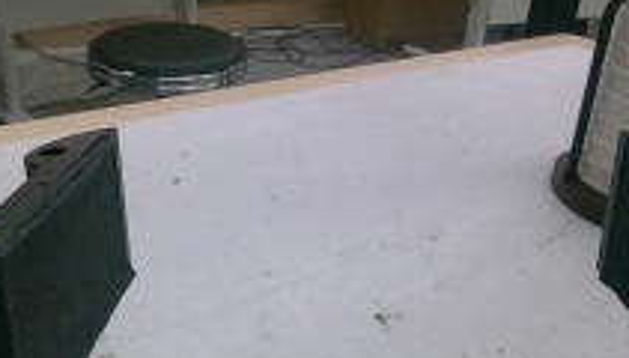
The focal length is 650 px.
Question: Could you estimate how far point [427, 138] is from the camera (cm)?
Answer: 46.2 cm.

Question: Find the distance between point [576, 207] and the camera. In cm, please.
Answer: 37.9 cm.

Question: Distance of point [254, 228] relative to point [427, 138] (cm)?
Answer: 17.4 cm.

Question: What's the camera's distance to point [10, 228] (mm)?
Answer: 69 mm.

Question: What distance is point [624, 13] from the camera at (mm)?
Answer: 347 mm.

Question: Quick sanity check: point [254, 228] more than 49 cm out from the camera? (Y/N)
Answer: N.

